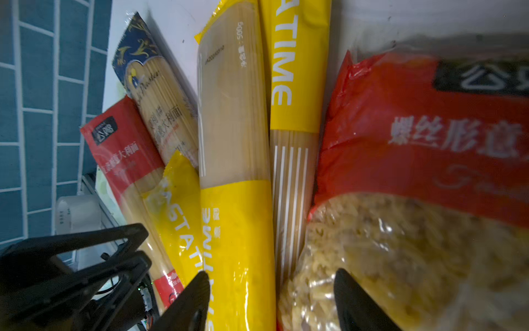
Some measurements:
Q1. If the red spaghetti pack at pixel (123, 149) is moved to line up with the still gripper, must that move be to the right? Yes or no?
A1. Yes

Q2. which is further from the gripper's fingertips, the red short-pasta bag at pixel (415, 129) or the dark-blue spaghetti pack at pixel (137, 57)? give the object's name.
A2. The dark-blue spaghetti pack

Q3. With respect to the picture, does the red spaghetti pack at pixel (123, 149) head down or up to reach the dark-blue spaghetti pack at pixel (137, 57)?
A3. Up

Q4. Is the red spaghetti pack at pixel (123, 149) supposed to come closer to the camera or go farther from the camera to get to the red short-pasta bag at pixel (415, 129)?
A4. Closer

